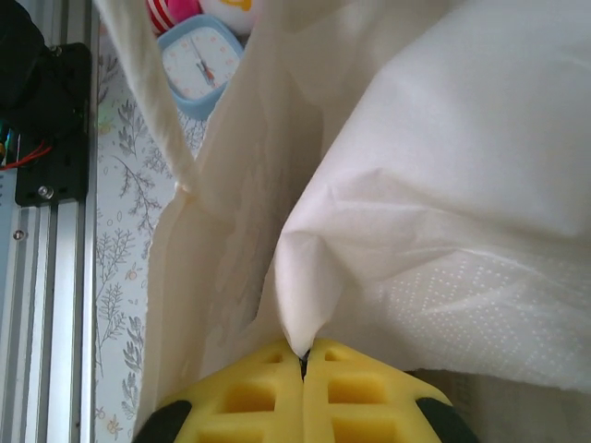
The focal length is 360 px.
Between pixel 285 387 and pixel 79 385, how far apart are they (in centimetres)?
34.3

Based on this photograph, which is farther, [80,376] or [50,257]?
[50,257]

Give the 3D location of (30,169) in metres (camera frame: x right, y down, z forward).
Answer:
(-0.285, -0.055, 0.379)

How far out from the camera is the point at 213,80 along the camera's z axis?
1.220ft

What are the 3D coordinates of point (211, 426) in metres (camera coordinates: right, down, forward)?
(-0.014, 0.033, 0.057)

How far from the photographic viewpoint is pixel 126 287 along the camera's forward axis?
34.7 cm

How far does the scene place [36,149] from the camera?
1.249ft

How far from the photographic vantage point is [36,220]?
373 mm

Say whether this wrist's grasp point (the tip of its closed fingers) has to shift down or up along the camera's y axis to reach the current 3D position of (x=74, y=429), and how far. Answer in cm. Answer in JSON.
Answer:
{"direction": "down", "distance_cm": 14.8}

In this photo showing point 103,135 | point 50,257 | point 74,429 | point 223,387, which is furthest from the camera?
point 103,135

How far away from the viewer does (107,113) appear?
0.405 meters

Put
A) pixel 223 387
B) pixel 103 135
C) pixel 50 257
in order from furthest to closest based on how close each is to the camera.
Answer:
pixel 103 135 > pixel 50 257 > pixel 223 387

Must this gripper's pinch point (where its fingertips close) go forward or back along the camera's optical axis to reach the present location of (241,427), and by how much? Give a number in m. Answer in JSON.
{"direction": "back", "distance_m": 0.036}

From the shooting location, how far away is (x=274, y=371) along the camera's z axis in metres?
0.073

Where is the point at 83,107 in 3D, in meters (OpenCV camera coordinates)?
(-0.240, -0.127, 0.399)

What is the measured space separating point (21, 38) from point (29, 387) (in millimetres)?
305

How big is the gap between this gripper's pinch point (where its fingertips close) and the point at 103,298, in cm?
31.6

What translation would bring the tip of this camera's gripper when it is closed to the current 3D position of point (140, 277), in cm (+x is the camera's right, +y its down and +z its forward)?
(-15.4, 1.9, 25.4)

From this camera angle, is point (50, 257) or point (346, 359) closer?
point (346, 359)

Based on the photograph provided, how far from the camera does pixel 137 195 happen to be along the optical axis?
0.374 meters

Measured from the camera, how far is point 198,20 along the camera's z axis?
1.241 ft

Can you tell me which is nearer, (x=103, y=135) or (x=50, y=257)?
(x=50, y=257)

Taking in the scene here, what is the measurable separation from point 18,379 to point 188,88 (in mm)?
321

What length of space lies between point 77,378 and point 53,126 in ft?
0.815

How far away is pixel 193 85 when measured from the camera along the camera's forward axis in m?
0.373

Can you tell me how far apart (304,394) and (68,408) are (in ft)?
1.154

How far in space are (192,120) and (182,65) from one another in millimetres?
56
